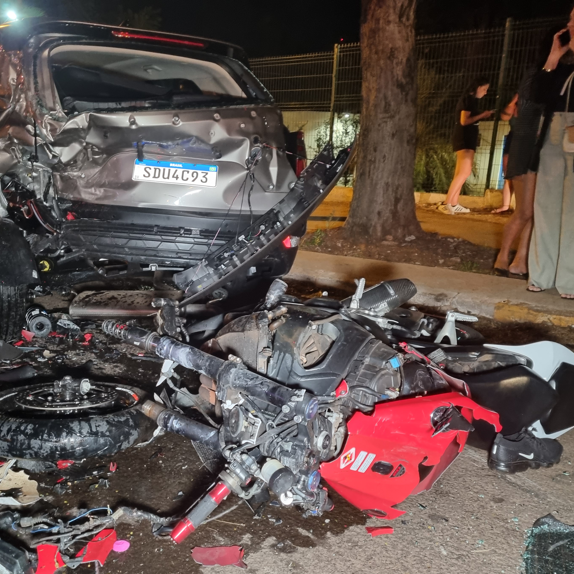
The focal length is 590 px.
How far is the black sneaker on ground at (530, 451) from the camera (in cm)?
267.4
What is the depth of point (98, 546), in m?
2.137
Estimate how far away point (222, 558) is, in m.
2.111
